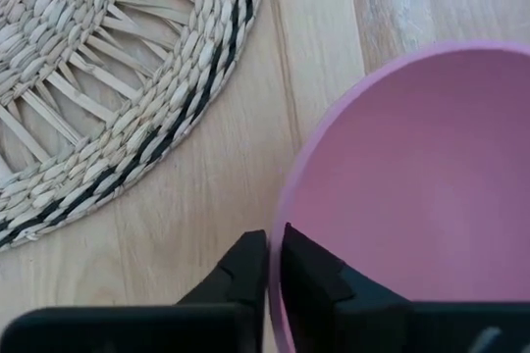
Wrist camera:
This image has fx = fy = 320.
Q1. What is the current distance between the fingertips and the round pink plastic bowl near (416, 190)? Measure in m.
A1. Roughly 0.077 m.

